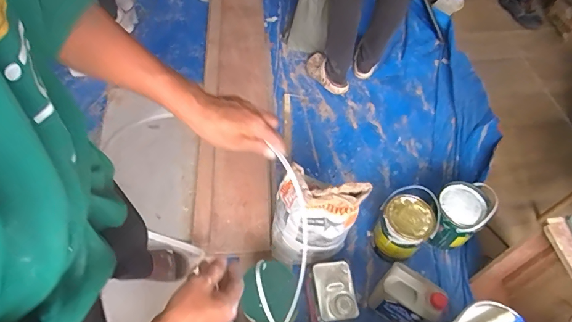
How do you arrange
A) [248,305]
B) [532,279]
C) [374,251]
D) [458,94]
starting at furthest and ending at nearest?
[458,94]
[374,251]
[532,279]
[248,305]

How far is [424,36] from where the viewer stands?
252.8 cm

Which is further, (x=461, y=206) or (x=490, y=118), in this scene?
(x=490, y=118)

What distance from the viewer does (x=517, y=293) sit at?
1360 millimetres

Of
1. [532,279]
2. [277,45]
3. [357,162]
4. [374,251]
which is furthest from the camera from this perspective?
[277,45]

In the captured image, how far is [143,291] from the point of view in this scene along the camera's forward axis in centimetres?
147.3

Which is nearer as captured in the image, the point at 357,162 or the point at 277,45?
the point at 357,162

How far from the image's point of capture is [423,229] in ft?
4.301

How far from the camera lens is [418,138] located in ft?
6.248

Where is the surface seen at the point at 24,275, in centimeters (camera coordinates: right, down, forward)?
(-25.8, 11.3, 38.9)

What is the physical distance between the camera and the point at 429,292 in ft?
3.857

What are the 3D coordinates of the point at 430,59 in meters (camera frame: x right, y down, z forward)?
(0.819, -0.574, 2.257)

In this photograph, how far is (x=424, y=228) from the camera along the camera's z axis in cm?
131.4

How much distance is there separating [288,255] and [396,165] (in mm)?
670

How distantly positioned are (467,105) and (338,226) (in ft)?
3.783

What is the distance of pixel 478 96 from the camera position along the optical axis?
1.987 m

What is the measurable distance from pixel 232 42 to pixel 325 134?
73.3 centimetres

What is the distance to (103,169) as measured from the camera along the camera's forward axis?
2.052 feet

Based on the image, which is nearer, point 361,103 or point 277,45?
point 361,103

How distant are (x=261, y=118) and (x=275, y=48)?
179.3 cm

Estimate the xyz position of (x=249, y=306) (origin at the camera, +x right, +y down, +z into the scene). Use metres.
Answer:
(-0.103, 0.416, 1.125)

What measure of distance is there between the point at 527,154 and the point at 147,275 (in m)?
1.876

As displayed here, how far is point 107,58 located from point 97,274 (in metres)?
0.310
